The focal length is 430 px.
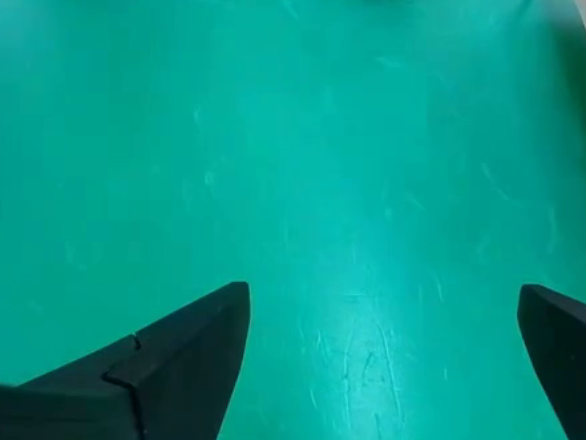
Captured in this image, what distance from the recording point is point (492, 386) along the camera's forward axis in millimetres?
254

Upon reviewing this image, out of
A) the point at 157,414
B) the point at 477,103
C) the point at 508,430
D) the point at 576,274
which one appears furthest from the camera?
the point at 477,103

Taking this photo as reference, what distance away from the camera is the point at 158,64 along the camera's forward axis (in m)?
0.328

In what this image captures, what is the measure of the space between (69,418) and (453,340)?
0.256m

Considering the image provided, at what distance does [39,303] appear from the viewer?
0.828 ft

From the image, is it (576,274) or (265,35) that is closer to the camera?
(576,274)

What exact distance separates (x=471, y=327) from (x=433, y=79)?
21.1cm

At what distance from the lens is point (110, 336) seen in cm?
24.8

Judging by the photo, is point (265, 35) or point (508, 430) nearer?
point (508, 430)

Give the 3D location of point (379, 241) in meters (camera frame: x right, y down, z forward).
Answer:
(0.059, 0.015, 0.288)

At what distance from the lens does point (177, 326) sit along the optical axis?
8.0 centimetres

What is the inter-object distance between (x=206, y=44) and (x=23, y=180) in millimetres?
159

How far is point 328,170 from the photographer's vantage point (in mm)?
306

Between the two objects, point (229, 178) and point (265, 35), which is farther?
point (265, 35)

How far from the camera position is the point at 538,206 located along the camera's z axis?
312mm

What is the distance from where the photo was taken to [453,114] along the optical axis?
1.123ft

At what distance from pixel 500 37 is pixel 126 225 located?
0.366 meters

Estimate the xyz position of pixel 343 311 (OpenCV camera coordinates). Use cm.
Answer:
(3.2, 5.7, 26.6)

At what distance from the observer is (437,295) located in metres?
0.276

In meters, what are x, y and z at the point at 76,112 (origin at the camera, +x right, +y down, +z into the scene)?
(-0.143, -0.072, 0.305)

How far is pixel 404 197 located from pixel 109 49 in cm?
23.9

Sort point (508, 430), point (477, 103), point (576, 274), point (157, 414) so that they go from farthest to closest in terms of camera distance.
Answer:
point (477, 103) > point (576, 274) > point (508, 430) > point (157, 414)

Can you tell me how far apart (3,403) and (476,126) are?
359 mm
